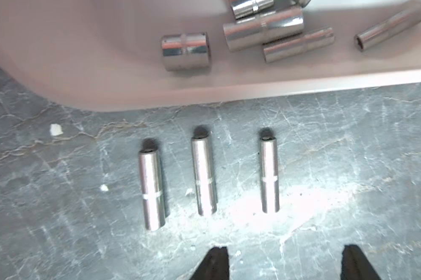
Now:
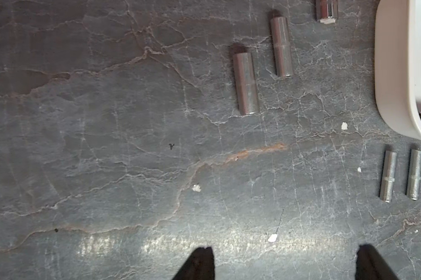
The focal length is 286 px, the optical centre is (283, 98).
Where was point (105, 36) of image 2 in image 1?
out of view
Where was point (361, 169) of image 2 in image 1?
[107, 187]
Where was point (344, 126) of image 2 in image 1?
[56, 130]
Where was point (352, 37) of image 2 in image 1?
out of view
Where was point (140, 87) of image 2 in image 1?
out of view
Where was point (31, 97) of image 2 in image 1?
out of view
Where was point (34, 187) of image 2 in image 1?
out of view
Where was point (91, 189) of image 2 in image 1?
out of view
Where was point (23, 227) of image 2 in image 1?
out of view
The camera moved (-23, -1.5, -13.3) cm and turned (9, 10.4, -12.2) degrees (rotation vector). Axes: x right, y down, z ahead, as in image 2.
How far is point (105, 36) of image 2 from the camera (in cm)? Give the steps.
Same point in image 1: out of view, so can't triangulate
Depth by eye ≈ 21.3 cm
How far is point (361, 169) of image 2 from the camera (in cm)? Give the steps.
Same point in image 1: (107, 187)
Lens distortion: small, but non-square pixels can throw off triangulation
Depth by eye ≈ 28.1 cm
